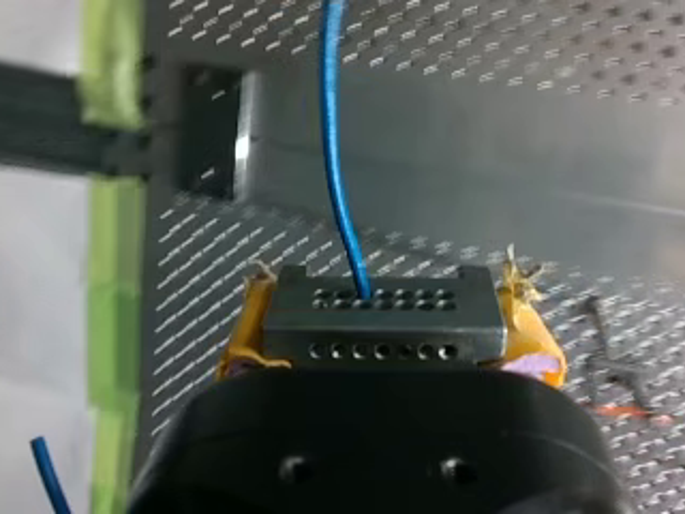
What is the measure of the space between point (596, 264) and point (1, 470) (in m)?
0.613

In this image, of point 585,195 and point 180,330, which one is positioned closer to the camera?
point 585,195

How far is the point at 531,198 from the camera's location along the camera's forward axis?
45.6 cm

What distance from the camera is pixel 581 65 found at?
1.394 feet

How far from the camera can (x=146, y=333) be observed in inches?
22.83

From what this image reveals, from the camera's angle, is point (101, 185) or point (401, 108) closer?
point (401, 108)

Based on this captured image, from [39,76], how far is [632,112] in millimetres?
464

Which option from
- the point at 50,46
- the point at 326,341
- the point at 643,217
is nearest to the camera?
the point at 326,341

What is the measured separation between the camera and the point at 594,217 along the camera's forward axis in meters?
0.447

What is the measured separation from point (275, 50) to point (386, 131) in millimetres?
102

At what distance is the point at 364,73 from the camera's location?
18.41 inches

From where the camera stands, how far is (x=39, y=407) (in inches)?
25.10

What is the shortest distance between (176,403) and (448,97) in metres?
0.360

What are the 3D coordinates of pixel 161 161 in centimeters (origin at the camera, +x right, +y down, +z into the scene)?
(-14.6, -7.7, 53.1)

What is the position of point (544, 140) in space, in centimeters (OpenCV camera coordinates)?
(14.2, -8.2, 44.4)

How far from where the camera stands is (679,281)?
0.442 metres

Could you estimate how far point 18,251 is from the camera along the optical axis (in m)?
0.596

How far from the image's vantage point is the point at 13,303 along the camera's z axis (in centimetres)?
61.2

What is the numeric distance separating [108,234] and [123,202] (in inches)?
1.34

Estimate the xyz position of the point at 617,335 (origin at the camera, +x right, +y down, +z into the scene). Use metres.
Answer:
(0.204, 0.058, 0.464)

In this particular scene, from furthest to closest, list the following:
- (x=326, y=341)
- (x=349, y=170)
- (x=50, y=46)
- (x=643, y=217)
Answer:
(x=50, y=46)
(x=349, y=170)
(x=643, y=217)
(x=326, y=341)

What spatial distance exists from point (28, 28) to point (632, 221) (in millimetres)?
488

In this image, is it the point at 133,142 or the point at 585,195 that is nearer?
the point at 585,195
